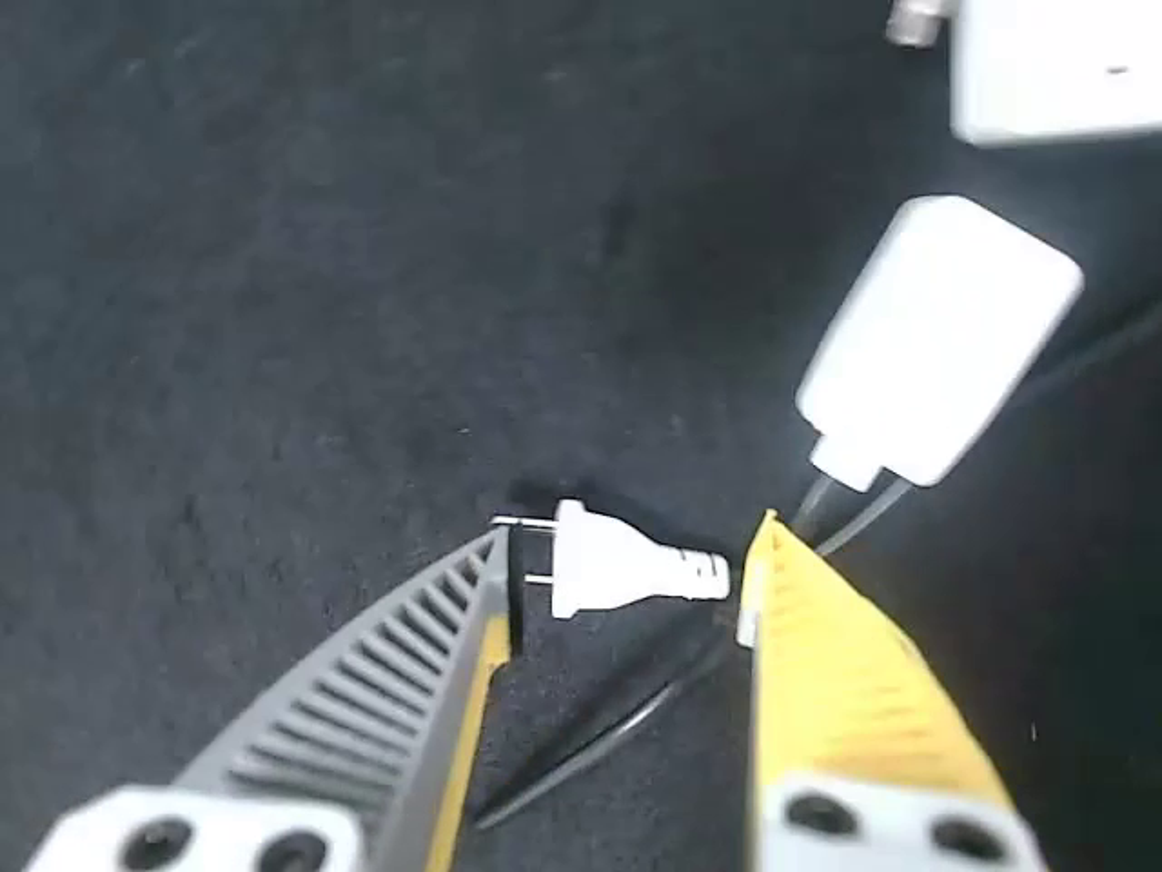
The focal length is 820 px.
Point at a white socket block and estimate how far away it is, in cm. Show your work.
Pixel: (957, 298)
Opposite edges: (848, 486), (1006, 223)
Size in pixels = √((1006 - 848)² + (486 - 223)²) = 307 px
Actual size ≈ 5.7 cm
Distance = focal length · actual size / size in pixels = 820 · 5.7 / 307 = 15.2 cm
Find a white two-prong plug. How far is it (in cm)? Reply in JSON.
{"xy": [607, 564], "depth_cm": 17.7}
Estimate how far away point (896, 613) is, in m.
0.188
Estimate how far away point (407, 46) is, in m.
0.163
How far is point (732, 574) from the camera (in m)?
0.187
